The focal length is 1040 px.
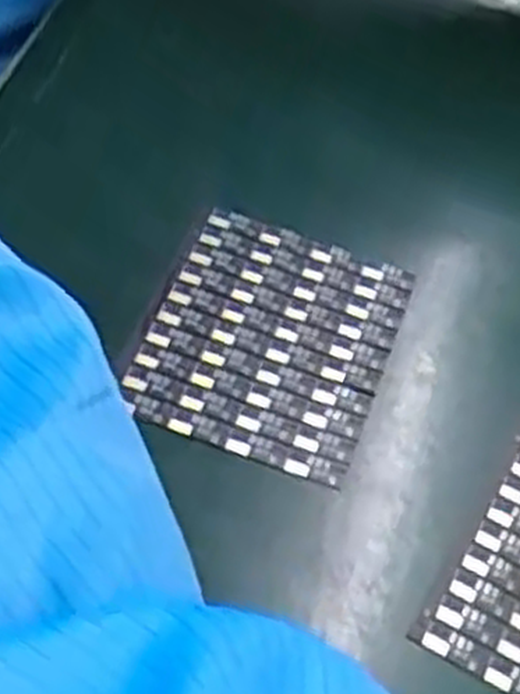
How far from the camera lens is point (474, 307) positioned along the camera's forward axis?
690 millimetres

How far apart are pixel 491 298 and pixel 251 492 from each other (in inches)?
15.67

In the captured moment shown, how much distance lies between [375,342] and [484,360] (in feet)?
1.216

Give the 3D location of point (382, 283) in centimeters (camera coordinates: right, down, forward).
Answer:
(4.3, -2.2, 37.4)

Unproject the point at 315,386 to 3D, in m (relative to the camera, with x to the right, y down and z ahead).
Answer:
(0.018, 0.014, 0.347)

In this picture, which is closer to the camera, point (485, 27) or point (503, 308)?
point (485, 27)

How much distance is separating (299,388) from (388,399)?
3.0 cm

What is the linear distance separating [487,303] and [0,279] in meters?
0.477

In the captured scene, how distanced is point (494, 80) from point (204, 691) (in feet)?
1.470

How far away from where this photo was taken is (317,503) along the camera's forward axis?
1.058ft

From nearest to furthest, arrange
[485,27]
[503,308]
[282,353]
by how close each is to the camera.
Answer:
[282,353], [485,27], [503,308]

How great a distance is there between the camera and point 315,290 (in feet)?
1.216

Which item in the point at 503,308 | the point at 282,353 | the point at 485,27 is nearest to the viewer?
the point at 282,353

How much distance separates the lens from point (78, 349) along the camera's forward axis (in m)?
0.256

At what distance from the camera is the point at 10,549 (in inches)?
8.48

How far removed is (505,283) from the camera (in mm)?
672

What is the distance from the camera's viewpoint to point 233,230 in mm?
389

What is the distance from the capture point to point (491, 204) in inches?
24.85

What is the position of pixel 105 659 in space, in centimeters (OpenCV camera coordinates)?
(-3.0, 6.1, 19.7)

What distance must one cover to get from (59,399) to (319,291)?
0.494ft

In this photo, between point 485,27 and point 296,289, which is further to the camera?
point 485,27

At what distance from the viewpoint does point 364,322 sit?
36.3 cm
